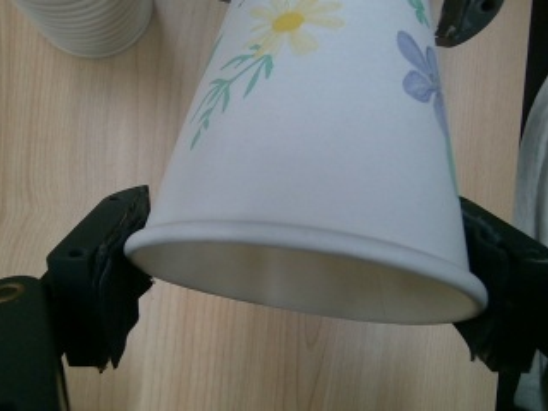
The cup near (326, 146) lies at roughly 5.4cm from the camera.
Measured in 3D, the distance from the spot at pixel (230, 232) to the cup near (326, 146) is 1.8cm.
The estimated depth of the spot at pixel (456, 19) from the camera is 10.2cm.
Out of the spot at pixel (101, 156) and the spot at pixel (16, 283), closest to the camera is the spot at pixel (16, 283).
